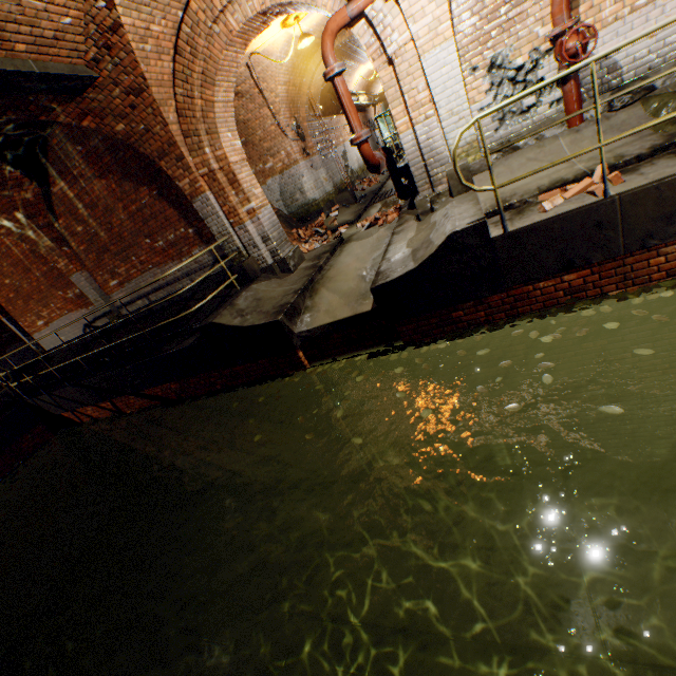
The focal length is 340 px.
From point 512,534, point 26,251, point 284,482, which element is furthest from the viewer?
point 26,251

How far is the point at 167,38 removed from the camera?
18.2 ft

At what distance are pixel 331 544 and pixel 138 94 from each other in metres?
9.23

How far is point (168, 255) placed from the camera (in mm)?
8344

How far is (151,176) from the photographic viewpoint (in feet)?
24.0

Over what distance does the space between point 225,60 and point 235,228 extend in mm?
2879

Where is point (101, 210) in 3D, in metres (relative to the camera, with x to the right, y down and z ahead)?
(-5.67, -3.06, 8.12)

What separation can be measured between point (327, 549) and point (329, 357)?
14.0ft

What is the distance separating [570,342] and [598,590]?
3643mm

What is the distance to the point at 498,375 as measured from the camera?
5238 millimetres

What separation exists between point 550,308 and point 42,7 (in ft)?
24.0

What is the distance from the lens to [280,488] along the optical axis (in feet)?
27.7

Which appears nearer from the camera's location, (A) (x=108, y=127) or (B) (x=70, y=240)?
(A) (x=108, y=127)

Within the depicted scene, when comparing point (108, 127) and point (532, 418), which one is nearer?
point (532, 418)

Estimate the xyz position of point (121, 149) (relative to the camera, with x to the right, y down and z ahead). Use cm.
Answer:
(-455, -397, 712)

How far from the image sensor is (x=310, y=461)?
307 inches

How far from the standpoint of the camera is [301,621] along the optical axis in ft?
21.4

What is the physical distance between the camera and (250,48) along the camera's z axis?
7.80 m

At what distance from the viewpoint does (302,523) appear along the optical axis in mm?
7820

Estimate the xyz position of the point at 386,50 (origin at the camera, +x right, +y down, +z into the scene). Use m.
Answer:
(0.72, -4.32, 5.07)

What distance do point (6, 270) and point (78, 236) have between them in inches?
144

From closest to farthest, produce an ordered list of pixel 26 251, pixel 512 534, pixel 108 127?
pixel 512 534, pixel 108 127, pixel 26 251

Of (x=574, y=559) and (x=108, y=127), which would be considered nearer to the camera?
(x=574, y=559)
